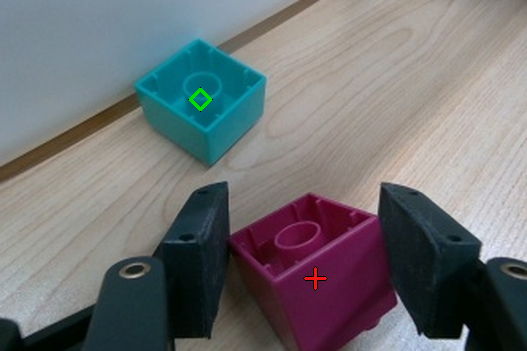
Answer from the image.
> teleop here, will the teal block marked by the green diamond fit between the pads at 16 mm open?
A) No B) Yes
A)
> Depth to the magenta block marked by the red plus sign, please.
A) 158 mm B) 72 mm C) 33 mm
B)
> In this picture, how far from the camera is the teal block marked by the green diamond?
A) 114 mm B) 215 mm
A)
